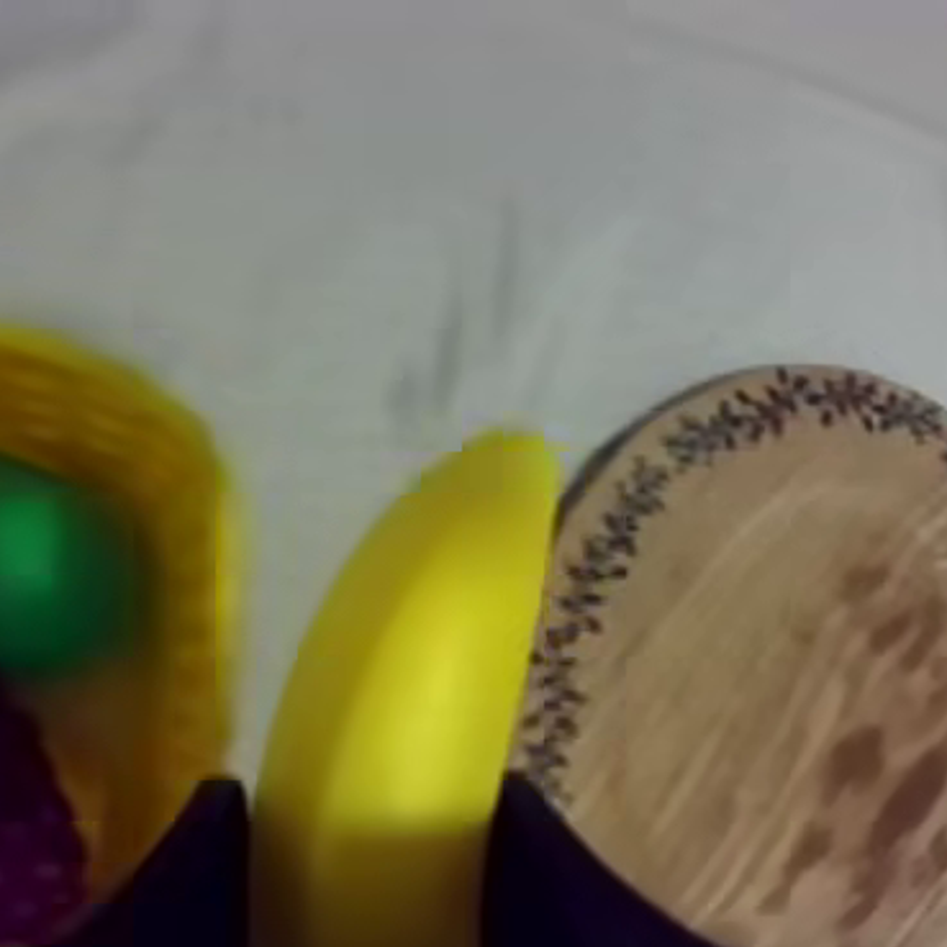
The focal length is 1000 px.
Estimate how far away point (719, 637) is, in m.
0.414
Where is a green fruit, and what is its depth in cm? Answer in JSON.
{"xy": [42, 563], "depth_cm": 32.2}
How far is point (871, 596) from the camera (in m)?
0.415
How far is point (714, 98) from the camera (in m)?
0.464
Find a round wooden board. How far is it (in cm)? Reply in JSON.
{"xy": [801, 732], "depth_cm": 40.6}
